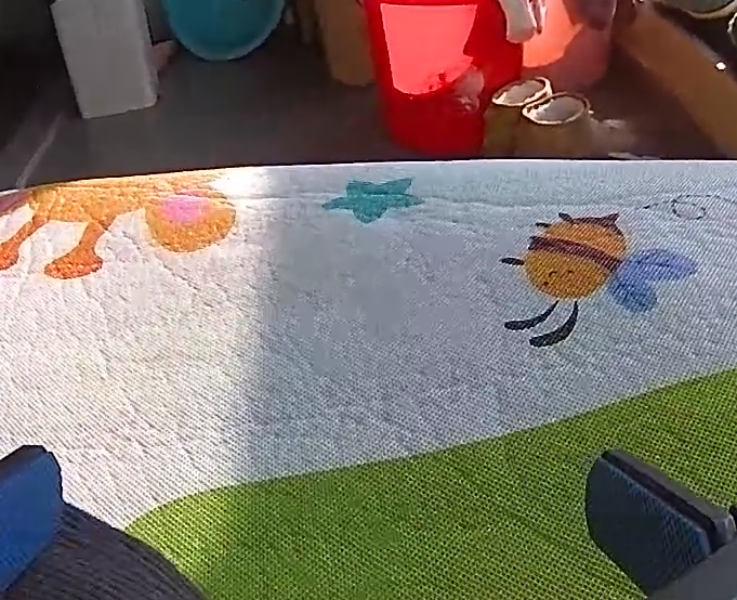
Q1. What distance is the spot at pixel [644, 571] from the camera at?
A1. roughly 0.111 m

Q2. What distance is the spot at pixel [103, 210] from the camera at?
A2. roughly 0.387 m

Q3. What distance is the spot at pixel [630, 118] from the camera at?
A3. roughly 1.407 m

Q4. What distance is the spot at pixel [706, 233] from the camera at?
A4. roughly 0.297 m

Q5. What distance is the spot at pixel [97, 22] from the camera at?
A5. roughly 1.687 m

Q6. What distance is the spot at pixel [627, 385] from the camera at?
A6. roughly 0.243 m

